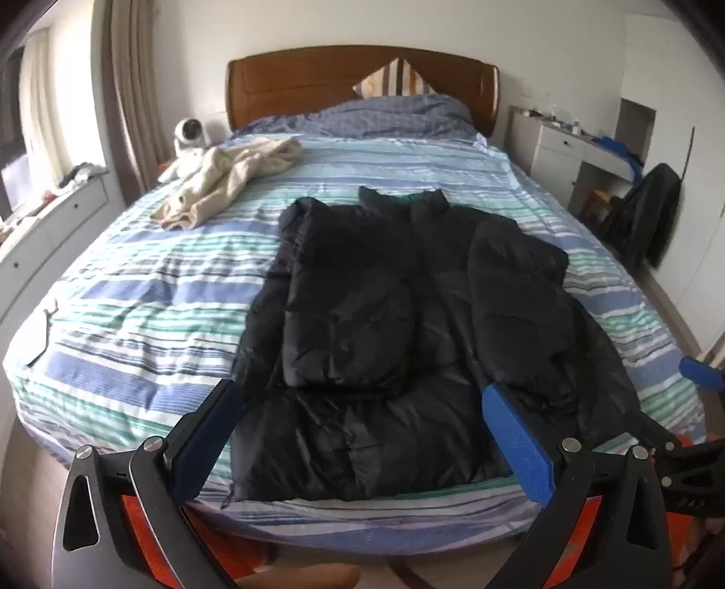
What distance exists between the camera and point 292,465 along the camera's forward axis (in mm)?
198

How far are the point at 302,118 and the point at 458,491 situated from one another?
70.89 inches

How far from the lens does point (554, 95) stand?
138.9 cm

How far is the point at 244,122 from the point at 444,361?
6.130 ft

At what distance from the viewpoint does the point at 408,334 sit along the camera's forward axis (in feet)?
0.984

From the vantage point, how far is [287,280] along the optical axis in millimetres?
394

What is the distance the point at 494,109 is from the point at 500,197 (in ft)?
4.135

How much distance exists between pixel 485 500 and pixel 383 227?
18.30 inches

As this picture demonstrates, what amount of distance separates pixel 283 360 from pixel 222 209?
1.670 feet

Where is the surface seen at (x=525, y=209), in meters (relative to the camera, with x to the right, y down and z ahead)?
(0.456, -0.241, 0.685)

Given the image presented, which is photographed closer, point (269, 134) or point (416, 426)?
point (416, 426)

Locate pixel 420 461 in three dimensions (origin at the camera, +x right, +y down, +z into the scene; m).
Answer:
(0.048, 0.137, 0.203)

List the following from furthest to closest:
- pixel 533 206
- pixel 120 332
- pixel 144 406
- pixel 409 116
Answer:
pixel 409 116 > pixel 533 206 > pixel 120 332 > pixel 144 406

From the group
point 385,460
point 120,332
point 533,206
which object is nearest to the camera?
point 385,460

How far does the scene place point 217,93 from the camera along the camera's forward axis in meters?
1.399

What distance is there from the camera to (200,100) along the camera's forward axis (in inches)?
55.51

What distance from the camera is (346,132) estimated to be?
129.3cm

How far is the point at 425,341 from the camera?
0.305 metres

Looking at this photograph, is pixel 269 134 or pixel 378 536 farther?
pixel 269 134

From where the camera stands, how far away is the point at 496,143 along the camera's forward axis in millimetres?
1727

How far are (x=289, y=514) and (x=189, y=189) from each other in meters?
0.743

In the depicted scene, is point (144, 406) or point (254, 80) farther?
point (254, 80)

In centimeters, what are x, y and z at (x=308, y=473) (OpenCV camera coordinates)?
(-4.4, 14.5, 19.7)
